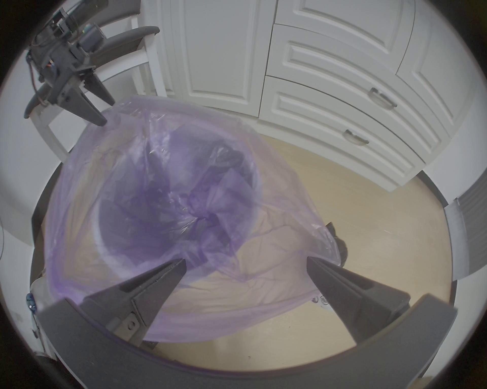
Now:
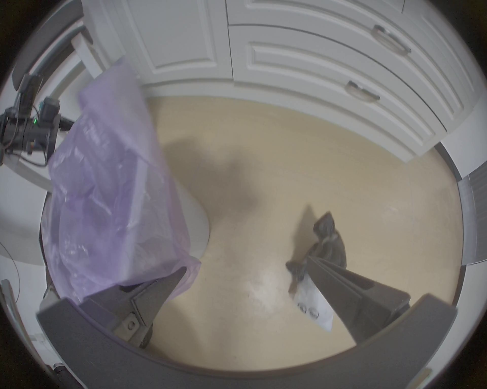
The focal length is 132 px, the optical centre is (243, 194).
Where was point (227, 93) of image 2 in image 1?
[250, 126]
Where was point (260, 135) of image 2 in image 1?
[276, 165]
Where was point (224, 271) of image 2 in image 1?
[247, 270]
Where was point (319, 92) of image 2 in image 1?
[323, 135]
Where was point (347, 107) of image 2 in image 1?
[343, 148]
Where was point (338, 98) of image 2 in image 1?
[337, 141]
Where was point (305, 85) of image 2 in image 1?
[313, 130]
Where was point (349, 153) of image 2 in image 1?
[342, 184]
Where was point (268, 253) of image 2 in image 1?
[283, 256]
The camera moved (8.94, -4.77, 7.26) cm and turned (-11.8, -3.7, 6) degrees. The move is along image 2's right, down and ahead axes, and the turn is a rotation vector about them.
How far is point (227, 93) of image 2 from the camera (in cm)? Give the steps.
In image 1: (250, 126)
Lens distortion: too large to triangulate
Depth ≈ 41.9 cm
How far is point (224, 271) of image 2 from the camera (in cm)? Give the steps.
In image 1: (247, 270)
Lens distortion: too large to triangulate
Depth ≈ 26.5 cm
